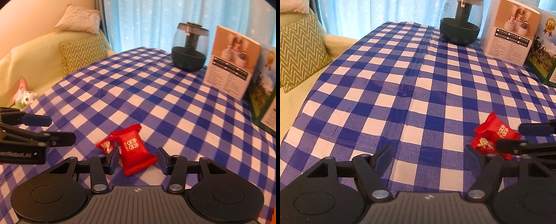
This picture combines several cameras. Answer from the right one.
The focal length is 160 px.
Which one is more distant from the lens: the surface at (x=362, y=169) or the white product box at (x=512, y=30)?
The white product box at (x=512, y=30).
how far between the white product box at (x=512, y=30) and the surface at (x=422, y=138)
387 mm.
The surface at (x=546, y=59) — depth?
339 mm.
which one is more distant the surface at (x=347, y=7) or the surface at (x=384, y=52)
The surface at (x=347, y=7).
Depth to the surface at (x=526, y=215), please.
40 mm.
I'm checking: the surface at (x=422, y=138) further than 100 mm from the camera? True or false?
True.
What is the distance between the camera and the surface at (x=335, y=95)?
250 mm.
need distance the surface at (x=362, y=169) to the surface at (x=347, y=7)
1118 mm.
